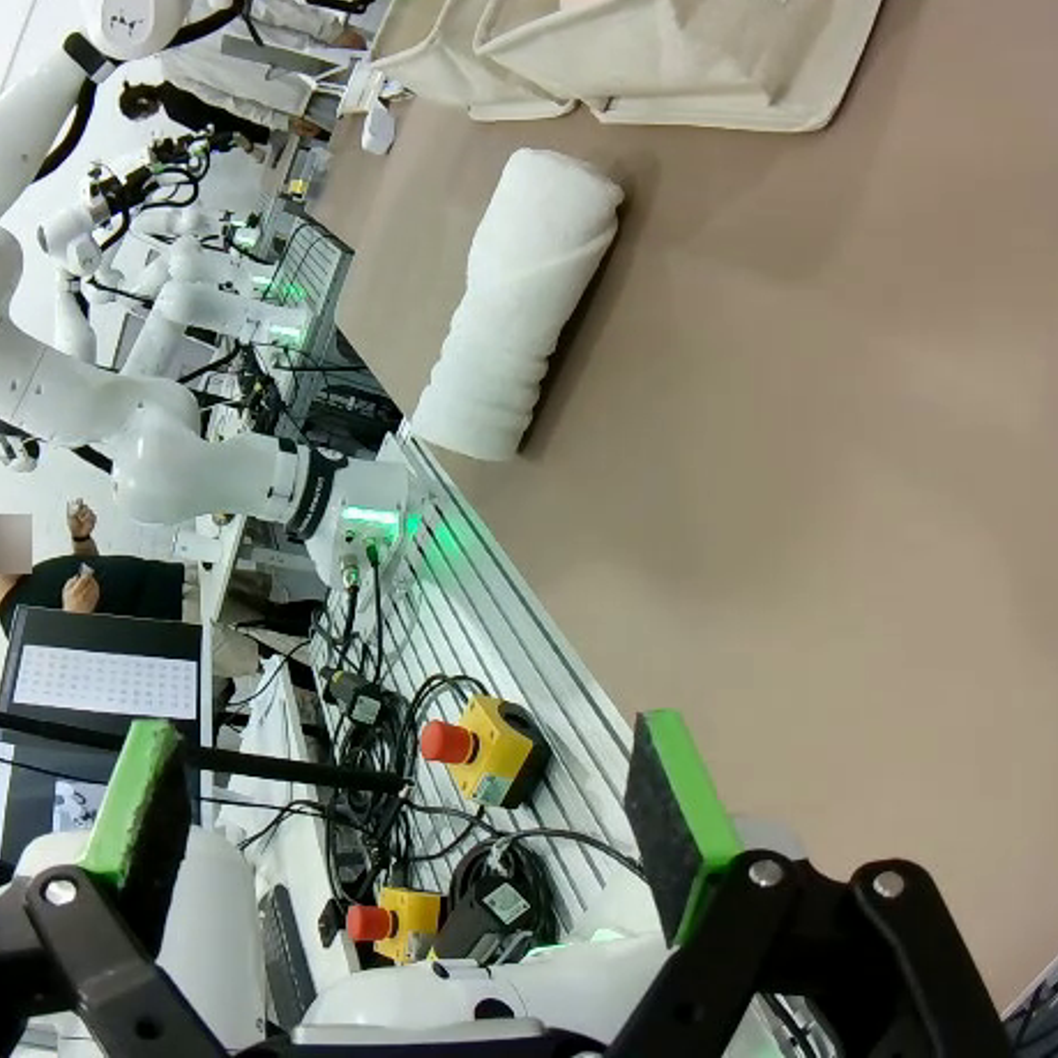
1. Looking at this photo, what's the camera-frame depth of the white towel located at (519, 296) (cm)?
53.4 centimeters.
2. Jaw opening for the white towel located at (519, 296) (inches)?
2.8 inches.
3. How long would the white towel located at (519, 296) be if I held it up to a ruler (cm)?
21.9 centimeters.
